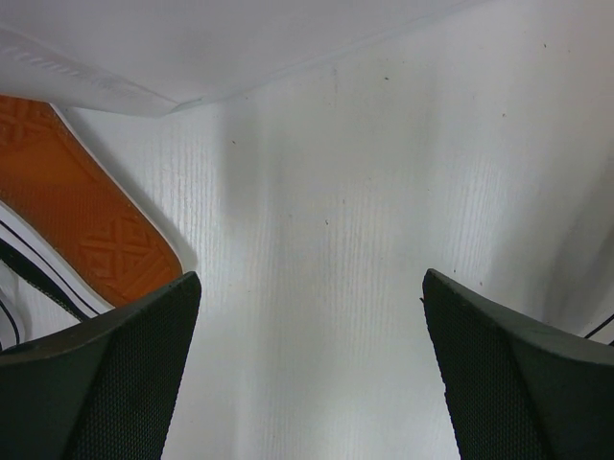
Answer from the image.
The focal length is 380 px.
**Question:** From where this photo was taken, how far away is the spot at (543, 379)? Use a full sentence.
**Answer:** Along the camera's viewing axis, the spot at (543, 379) is 0.070 meters out.

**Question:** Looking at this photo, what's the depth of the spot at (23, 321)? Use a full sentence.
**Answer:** The distance from the camera to the spot at (23, 321) is 0.268 meters.

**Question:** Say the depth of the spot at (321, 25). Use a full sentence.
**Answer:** Seen from the camera, the spot at (321, 25) lies at a depth of 0.252 meters.

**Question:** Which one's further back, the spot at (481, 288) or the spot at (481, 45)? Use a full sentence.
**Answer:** Out of the spot at (481, 288) and the spot at (481, 45), the one further from the camera is the spot at (481, 288).

